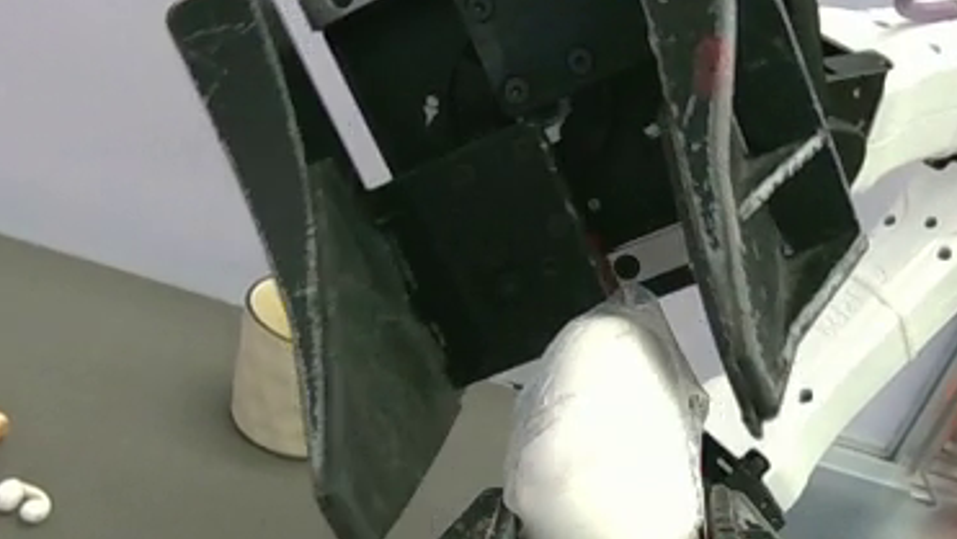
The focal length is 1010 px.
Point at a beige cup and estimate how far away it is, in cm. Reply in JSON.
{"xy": [266, 398], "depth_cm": 60.3}
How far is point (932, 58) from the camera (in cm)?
38.3
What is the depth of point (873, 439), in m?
0.873
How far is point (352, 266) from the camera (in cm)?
18.9
